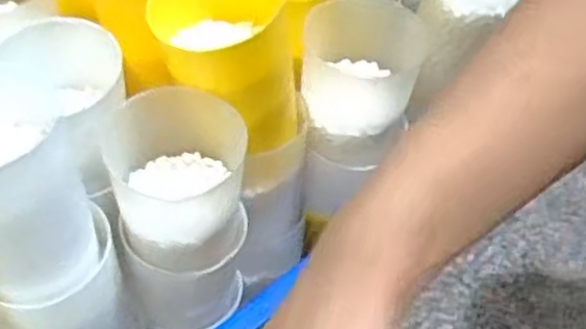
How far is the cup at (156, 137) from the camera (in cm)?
35.1
